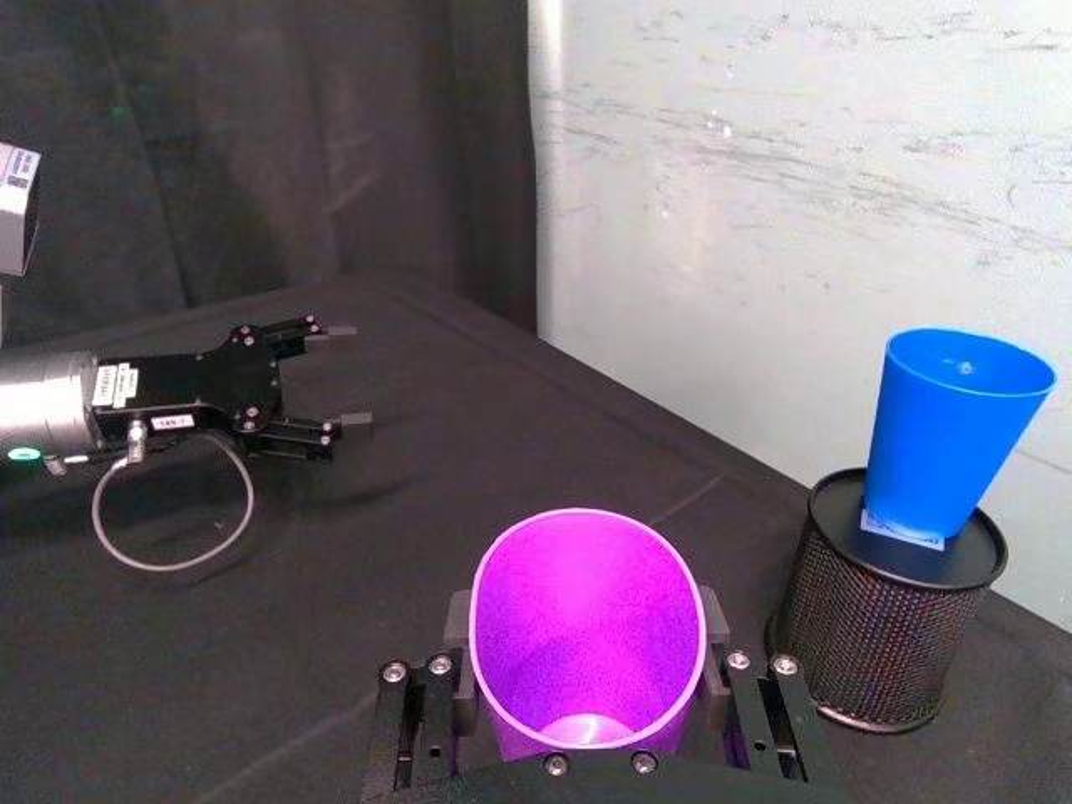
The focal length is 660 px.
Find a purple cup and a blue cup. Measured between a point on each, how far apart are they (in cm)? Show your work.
Purple cup: at (587, 615), depth ≈ 17.0 cm
Blue cup: at (962, 394), depth ≈ 25.3 cm
Offset across the image ≈ 16.3 cm
Depth offset = 25.3 - 17.0 = 8.3 cm
Distance = √(offset across the image² + depth offset²) = √(16.3² + 8.3²) = 18.3 cm
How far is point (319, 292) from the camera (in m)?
0.822
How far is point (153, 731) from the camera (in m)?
0.319
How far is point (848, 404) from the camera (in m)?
0.734
